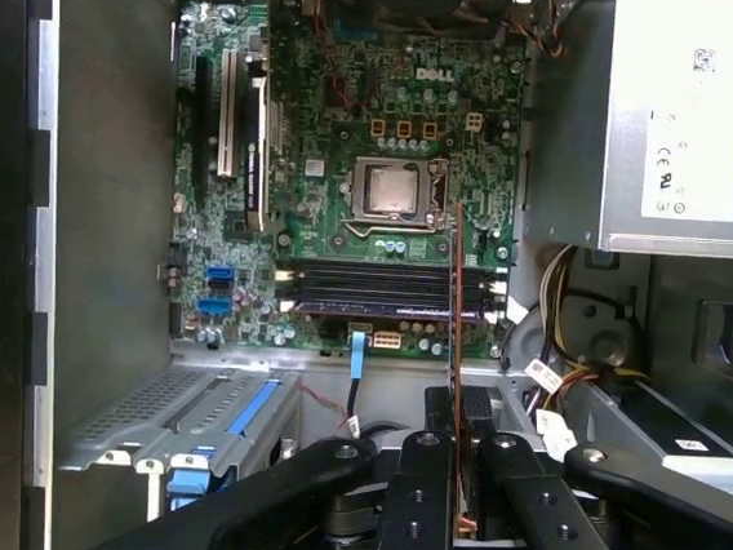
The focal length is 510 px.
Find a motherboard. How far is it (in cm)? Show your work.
Pixel: (337, 150)
Endpoints: (174, 171), (515, 192)
Size in pixels = √((515 - 174)² + (192 - 171)²) = 342 px
True size ≈ 24.4 cm
Distance = focal length × true size / size in pixels = 510 × 24.4 / 342 = 36.4 cm
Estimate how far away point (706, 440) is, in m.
0.25
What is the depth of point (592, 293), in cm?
38.0
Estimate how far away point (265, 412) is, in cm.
30.9
